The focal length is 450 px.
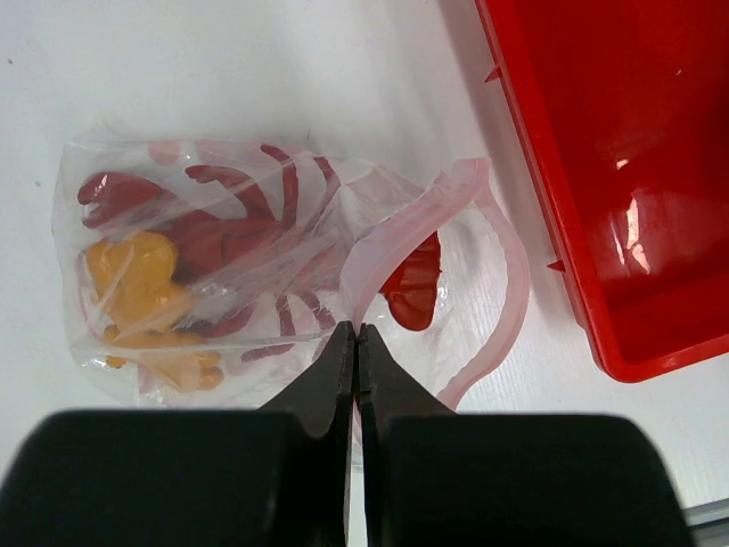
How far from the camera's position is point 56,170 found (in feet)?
1.147

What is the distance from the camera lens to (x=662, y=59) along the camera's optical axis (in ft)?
1.040

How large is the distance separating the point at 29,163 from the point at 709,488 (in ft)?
2.047

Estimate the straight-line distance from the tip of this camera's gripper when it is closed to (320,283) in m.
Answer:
0.183

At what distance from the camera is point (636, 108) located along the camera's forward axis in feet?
1.060

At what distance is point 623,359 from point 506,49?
204 mm

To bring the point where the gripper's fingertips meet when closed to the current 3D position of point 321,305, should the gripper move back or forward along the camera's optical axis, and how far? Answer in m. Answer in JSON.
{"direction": "forward", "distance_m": 0.180}

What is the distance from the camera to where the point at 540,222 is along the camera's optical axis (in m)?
0.343

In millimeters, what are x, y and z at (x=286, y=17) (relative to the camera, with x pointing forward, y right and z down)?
(325, -59, -192)

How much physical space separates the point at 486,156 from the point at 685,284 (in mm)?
184

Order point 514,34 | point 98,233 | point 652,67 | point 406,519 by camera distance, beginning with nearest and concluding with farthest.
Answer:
point 406,519 → point 514,34 → point 652,67 → point 98,233

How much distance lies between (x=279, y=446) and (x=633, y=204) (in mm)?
373

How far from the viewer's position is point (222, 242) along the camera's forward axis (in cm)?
33.1

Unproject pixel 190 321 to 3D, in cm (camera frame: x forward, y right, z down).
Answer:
(32.7, -12.9, 3.3)

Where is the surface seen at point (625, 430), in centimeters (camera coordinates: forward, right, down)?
(3.4, 2.0, 1.2)

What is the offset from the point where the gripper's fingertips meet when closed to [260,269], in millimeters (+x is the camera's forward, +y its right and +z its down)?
(182, -77, -25)

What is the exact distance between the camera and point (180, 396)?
34.7 cm

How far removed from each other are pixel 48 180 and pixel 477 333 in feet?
1.198

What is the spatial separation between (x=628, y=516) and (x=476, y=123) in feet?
1.104

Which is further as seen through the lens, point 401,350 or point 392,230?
point 401,350

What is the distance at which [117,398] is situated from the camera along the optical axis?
0.374 metres

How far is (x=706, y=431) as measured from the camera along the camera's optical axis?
36.7cm

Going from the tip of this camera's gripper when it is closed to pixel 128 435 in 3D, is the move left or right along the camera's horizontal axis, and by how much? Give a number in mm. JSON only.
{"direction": "left", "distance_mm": 16}

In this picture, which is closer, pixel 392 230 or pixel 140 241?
pixel 392 230

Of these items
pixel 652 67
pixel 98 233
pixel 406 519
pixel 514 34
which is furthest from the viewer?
pixel 98 233

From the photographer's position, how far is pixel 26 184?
35.2 cm

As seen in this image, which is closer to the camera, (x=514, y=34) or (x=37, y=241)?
(x=514, y=34)
